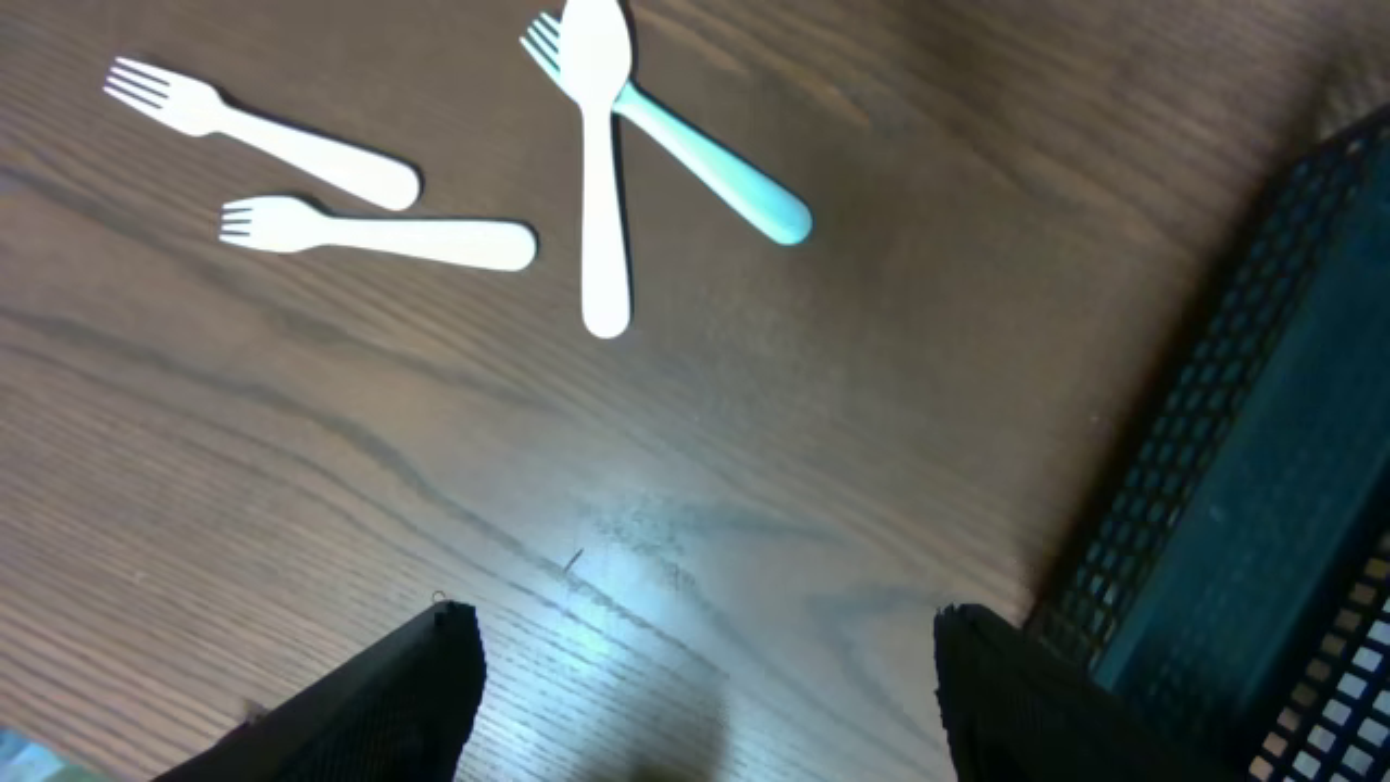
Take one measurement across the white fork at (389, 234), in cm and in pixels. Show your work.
True size ≈ 16.0 cm
Endpoints: (222, 218), (535, 249)
Size in pixels = √((535 - 222)² + (249 - 218)²) = 315 px
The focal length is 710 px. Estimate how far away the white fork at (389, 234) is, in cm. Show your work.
Depth = focal length × true size / size in pixels = 710 × 16.0 / 315 = 36.1 cm
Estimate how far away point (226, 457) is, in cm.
34.9
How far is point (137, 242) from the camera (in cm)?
35.1
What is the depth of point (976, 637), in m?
0.09
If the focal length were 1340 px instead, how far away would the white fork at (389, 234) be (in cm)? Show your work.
Depth = focal length × true size / size in pixels = 1340 × 16.0 / 315 = 68.1 cm
